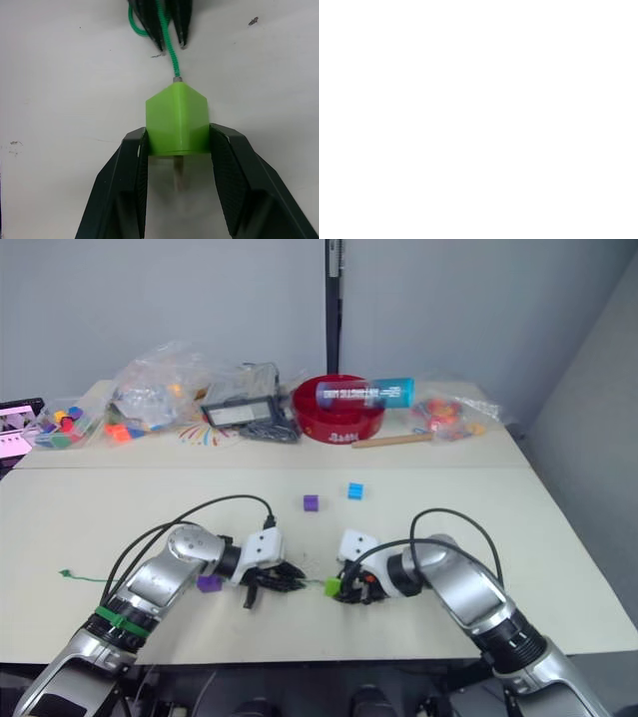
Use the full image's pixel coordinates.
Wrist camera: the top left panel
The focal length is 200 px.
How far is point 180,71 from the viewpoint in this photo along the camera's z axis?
0.109 meters

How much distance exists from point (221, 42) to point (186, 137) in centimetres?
6.5

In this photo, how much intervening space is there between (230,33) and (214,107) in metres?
0.046

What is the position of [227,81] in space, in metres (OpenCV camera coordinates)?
(0.036, -0.020, 0.105)

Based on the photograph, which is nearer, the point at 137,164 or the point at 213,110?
the point at 137,164

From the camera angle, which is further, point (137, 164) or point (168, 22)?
point (168, 22)

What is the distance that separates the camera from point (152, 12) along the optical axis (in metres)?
0.103

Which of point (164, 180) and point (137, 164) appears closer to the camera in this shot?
point (137, 164)

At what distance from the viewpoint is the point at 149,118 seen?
0.096 metres

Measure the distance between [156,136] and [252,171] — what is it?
1.67 inches

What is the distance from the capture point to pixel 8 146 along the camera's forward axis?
0.367ft

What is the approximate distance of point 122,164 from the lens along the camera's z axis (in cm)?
6.7

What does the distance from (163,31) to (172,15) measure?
1.1 centimetres

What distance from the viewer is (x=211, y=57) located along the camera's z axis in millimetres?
108

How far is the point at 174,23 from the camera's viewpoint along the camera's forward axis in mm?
109

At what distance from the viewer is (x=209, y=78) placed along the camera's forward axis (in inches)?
4.18

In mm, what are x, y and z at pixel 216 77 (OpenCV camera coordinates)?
(31, -22, 106)
